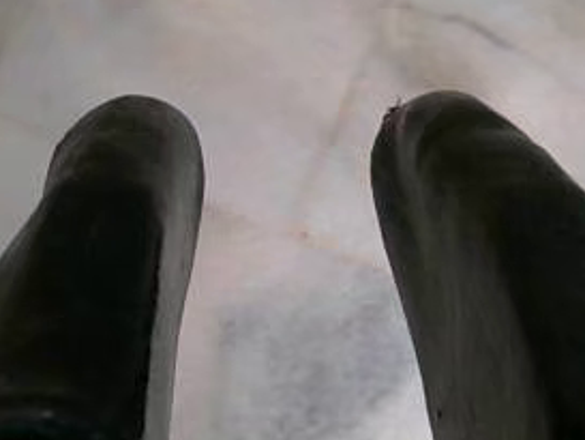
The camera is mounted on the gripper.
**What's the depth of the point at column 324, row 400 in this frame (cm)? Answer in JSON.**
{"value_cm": 66.0}

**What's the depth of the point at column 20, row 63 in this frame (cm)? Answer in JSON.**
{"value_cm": 68.7}

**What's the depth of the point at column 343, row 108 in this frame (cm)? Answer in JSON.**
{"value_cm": 67.6}

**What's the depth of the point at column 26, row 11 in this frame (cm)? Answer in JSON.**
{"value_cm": 69.2}

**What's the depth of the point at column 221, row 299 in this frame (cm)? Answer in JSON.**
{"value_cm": 66.9}

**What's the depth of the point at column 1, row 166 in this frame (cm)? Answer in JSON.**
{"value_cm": 68.0}

